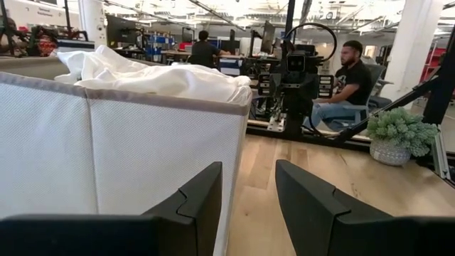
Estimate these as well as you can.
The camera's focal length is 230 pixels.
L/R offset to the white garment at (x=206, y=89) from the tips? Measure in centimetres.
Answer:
Left by 4.0 cm.
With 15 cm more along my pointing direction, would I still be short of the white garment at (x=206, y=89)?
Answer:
Yes.
